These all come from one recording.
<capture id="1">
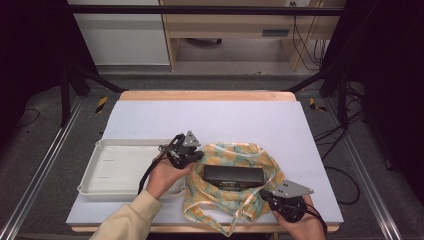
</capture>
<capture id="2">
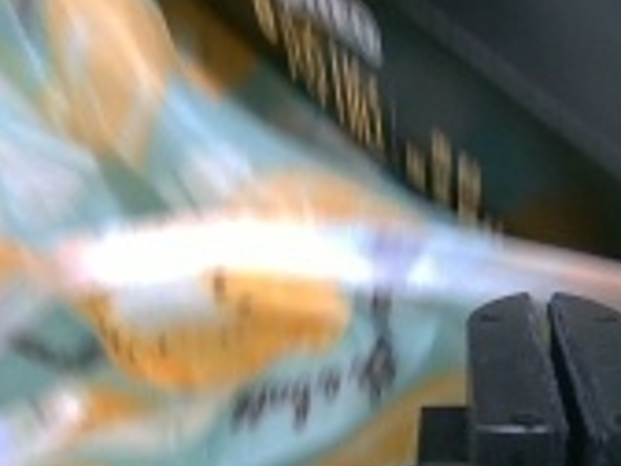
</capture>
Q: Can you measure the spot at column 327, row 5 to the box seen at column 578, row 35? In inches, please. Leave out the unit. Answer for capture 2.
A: 2.2
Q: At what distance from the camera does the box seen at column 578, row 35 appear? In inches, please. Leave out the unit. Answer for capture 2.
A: 5.2
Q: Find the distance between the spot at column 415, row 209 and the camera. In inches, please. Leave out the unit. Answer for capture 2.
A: 7.1
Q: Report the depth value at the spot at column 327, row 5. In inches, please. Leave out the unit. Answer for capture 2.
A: 6.6
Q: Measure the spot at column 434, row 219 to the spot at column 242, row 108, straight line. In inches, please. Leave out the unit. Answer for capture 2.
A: 2.4
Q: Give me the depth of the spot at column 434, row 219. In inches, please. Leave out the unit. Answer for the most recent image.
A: 6.9
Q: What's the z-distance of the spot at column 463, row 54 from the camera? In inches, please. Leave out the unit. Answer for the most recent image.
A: 5.4
